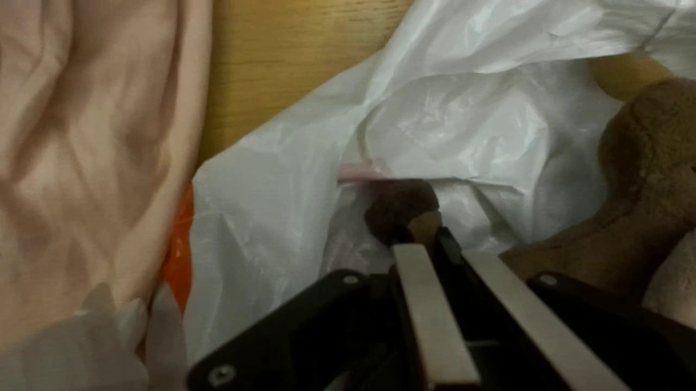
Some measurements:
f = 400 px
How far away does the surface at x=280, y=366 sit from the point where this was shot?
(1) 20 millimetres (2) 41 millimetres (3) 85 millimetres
(3) 85 millimetres

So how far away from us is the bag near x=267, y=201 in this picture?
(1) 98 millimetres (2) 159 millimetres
(2) 159 millimetres

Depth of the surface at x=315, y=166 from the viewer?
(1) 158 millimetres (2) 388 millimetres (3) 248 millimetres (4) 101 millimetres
(1) 158 millimetres

